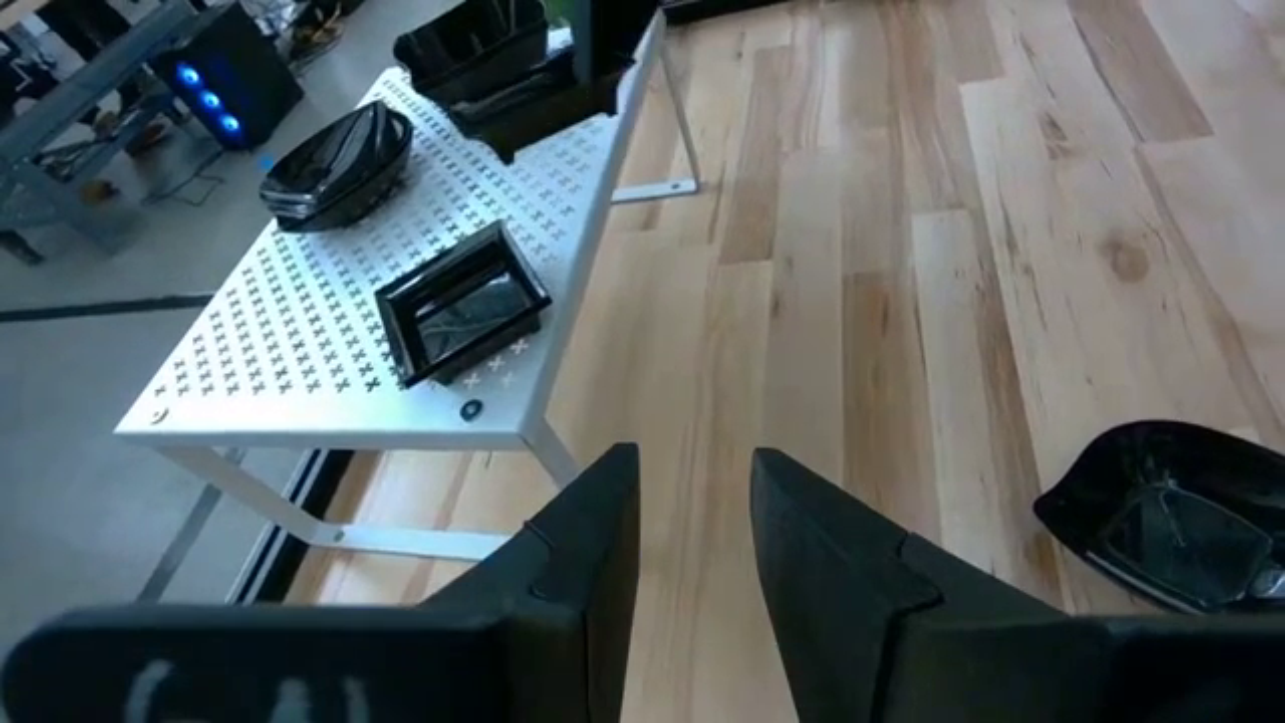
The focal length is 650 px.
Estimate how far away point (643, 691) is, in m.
0.30
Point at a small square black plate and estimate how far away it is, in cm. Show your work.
Position in the image: (462, 304)
Edges: (392, 348), (529, 268)
Apparent span = sqrt((529 - 392)^2 + (348 - 268)^2) = 159 px
Actual span ≈ 6.4 cm
Depth = focal length * actual span / apparent span = 650 * 6.4 / 159 = 26.2 cm
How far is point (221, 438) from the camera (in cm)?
28.3
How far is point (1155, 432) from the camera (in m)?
0.28
